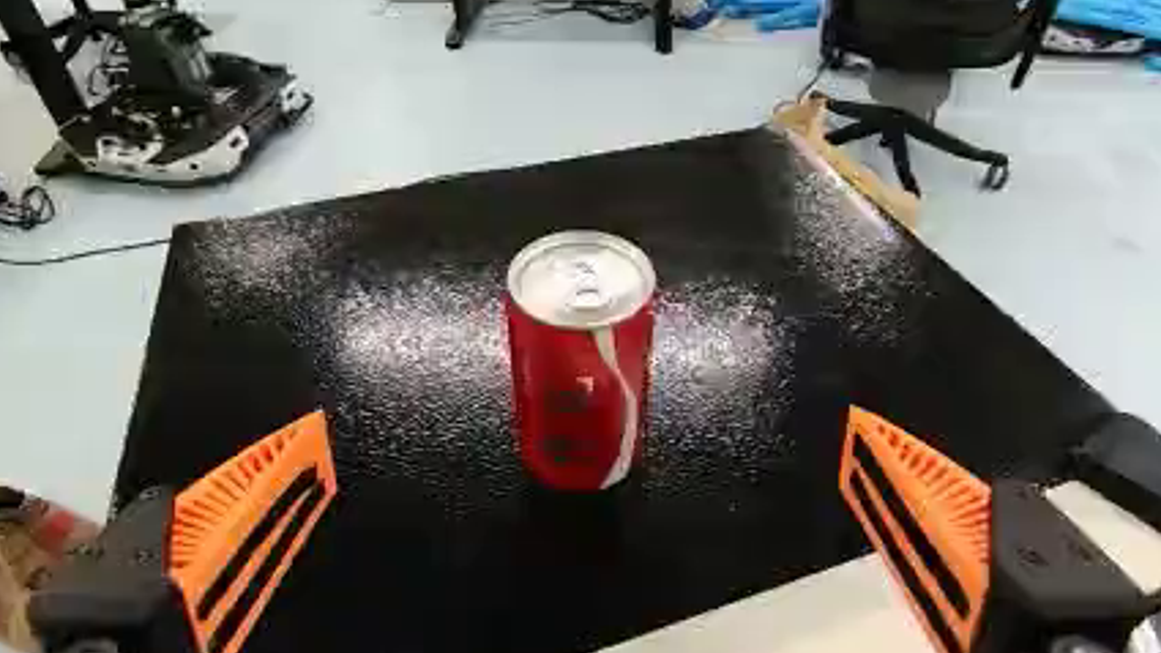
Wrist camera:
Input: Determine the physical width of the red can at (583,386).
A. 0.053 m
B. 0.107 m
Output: A
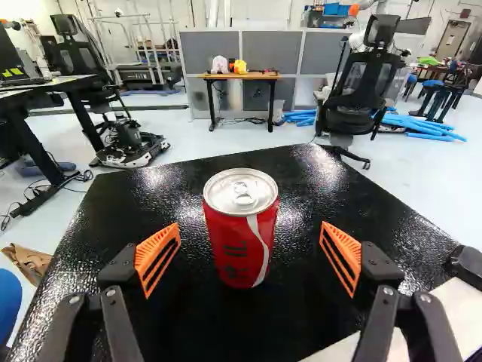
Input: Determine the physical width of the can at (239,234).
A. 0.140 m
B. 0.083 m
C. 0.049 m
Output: C
